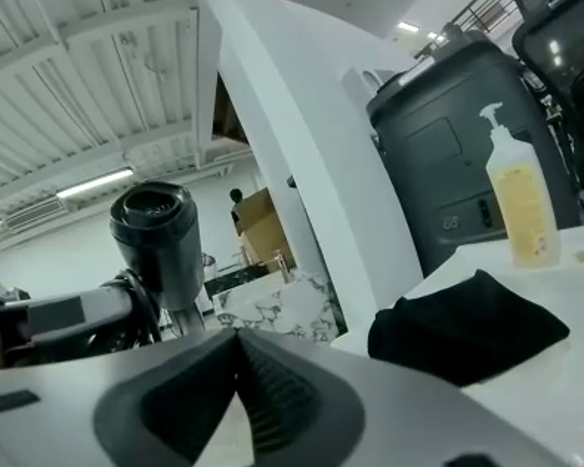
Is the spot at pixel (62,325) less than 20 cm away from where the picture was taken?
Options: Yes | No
Yes
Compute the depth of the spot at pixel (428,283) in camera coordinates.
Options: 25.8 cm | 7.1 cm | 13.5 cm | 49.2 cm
49.2 cm
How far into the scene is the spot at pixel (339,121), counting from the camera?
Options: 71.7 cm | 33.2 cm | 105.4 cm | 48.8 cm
71.7 cm
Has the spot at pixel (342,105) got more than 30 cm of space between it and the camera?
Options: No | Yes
Yes
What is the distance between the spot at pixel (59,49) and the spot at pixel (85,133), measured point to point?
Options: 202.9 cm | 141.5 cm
141.5 cm
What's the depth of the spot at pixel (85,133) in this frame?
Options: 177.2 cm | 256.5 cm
177.2 cm
